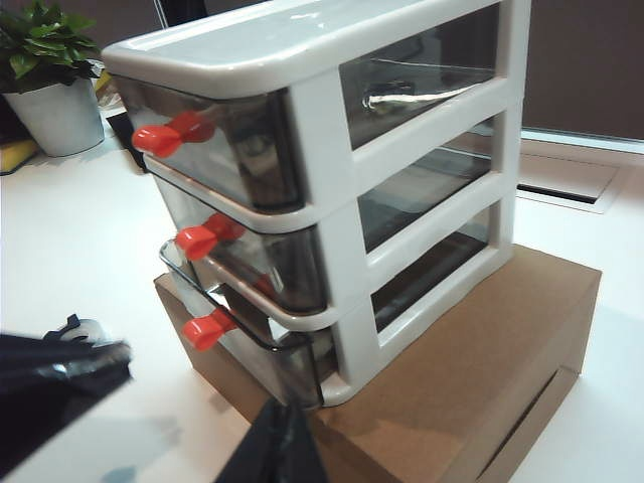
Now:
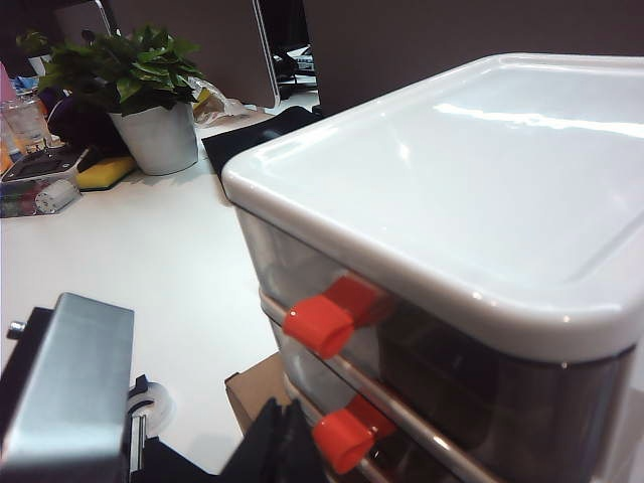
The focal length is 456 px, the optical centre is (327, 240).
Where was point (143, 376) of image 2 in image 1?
[74, 315]
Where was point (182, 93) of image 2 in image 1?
[81, 67]
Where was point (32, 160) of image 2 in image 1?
out of view
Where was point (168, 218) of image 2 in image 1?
[80, 191]
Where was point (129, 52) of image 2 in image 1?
[20, 28]
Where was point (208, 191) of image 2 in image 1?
[118, 164]
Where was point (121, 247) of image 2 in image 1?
[33, 220]
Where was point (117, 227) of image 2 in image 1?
[26, 205]
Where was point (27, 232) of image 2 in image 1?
out of view
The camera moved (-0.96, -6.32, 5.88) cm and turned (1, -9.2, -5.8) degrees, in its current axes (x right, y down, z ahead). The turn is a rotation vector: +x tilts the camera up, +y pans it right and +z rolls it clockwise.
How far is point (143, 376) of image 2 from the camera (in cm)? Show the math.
Match in image 1: (74, 315)
Lens distortion: small
With the camera's turn undone = (74, 315) rotated by (-1, 9.2, 5.8) degrees = (156, 297)
Disparity in y = 297 − 376 = -79 px
Pixels from centre = 297 − 240 = 57 px
Depth = (focal length × move down − pixels from centre × move ahead) ÷ disparity = (456 × (-6.32) − 57 × 5.88) ÷ (-79) = (-2881.92 − 335.16) ÷ (-79) = -3217.08 ÷ (-79) = 40.7 cm
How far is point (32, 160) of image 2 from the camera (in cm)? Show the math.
Match in image 1: out of view, so can't triangulate
Depth by eye ≈ 96.3 cm
